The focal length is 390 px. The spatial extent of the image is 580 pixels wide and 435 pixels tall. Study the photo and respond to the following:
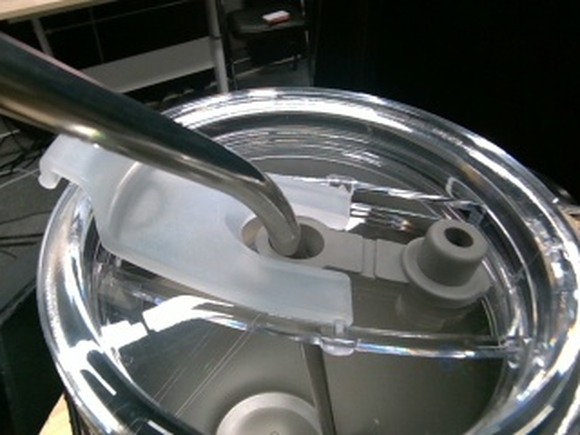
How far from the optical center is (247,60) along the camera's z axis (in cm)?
235.4

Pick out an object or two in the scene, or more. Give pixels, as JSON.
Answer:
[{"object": "bent metal straw", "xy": [100, 118]}]

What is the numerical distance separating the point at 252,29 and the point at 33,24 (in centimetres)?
102.9

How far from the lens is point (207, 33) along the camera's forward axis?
1983mm

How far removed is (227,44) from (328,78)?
0.695 meters

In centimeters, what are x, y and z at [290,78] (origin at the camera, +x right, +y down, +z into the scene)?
(0.2, -83.6, 237.7)

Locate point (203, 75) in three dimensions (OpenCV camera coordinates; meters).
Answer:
(-0.504, -0.831, 2.263)

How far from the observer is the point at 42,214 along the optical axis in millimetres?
1511

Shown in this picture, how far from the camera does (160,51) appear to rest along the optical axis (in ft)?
6.189

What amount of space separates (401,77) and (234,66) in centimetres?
134.3

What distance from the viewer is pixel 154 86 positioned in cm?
212.7

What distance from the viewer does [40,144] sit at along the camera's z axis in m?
1.923

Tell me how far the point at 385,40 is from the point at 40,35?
1.348 m

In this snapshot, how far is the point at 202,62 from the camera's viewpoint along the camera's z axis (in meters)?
2.044

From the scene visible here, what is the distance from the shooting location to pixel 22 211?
152.8 cm
